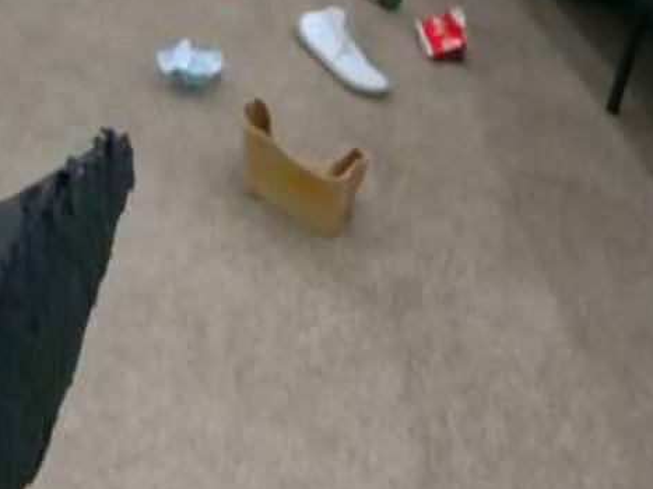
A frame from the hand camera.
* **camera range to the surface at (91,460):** 56 cm
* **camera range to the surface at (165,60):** 102 cm
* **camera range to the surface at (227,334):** 70 cm
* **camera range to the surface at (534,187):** 107 cm
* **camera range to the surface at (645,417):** 74 cm
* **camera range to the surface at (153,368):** 64 cm
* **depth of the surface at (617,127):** 132 cm
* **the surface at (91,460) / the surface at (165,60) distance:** 57 cm
